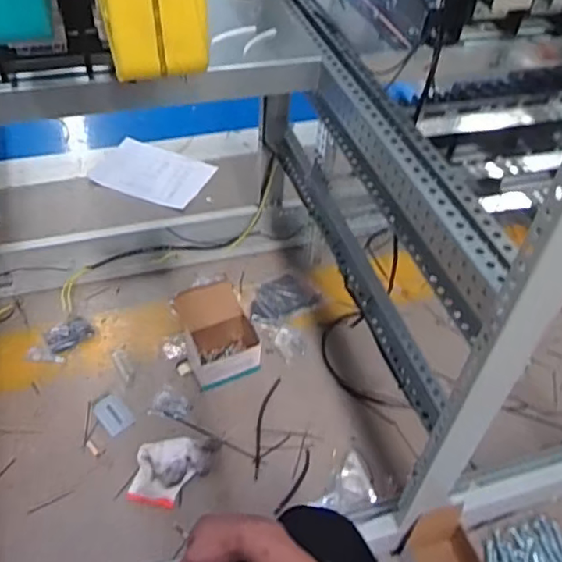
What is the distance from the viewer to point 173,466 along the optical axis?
1.042 m

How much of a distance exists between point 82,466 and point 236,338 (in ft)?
1.255

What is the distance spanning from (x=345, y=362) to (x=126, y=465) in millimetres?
490

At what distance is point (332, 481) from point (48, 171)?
3.742 feet

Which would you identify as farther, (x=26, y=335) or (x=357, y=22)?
(x=26, y=335)

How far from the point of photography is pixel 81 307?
4.218 ft

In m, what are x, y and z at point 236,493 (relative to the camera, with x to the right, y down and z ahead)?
(-0.078, 0.370, 1.031)

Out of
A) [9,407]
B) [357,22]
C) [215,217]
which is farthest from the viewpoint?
[215,217]

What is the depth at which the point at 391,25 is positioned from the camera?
95.1 cm

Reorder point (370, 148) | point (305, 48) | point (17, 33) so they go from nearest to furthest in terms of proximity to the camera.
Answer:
point (17, 33) < point (370, 148) < point (305, 48)

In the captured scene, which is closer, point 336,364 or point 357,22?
point 357,22

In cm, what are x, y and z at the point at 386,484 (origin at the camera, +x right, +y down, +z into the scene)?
(19.0, 36.6, 106.5)

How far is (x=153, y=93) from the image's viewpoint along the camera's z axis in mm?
830

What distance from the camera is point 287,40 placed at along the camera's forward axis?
89.7 centimetres

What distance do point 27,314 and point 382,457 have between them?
2.570 feet

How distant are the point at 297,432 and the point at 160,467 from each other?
0.261 m

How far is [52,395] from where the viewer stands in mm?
1142

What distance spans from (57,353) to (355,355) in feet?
2.009

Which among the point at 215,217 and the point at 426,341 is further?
the point at 215,217

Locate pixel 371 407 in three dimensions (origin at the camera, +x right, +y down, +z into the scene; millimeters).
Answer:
(180, 253, 1180)

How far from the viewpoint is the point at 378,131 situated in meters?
0.751

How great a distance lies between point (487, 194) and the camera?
1340mm

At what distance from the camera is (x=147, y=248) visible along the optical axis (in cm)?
141.1
